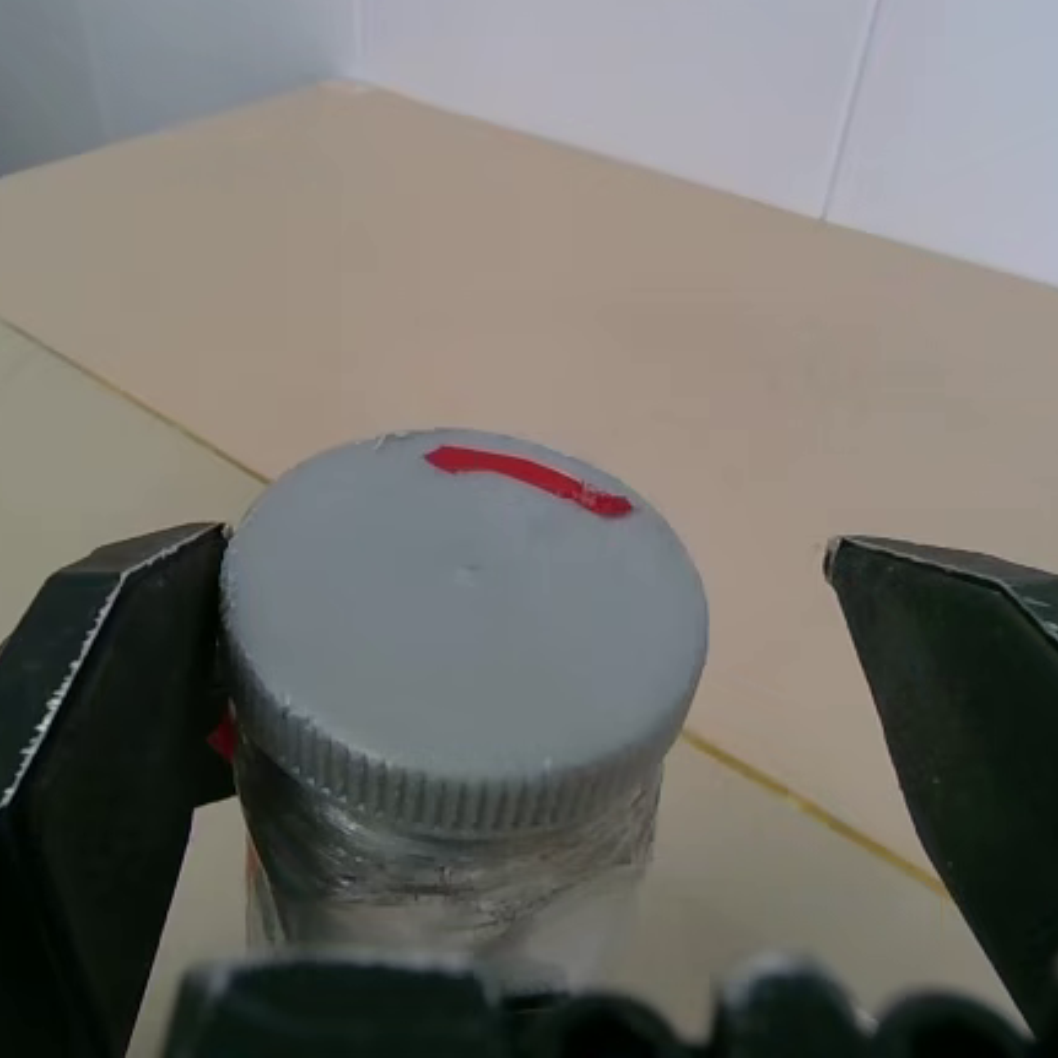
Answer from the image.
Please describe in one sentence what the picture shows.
A container with a grey ribbed cap bearing a red mark stands between two dark gripper jaws on a beige surface, with pale walls behind it.

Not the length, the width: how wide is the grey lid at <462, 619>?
Roughly 0.042 m

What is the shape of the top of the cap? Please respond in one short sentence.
The top of the cap is round.

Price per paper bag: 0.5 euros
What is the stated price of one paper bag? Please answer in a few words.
0.5 euros

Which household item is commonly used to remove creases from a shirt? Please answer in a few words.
A clothes iron

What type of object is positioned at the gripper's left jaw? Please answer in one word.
Container

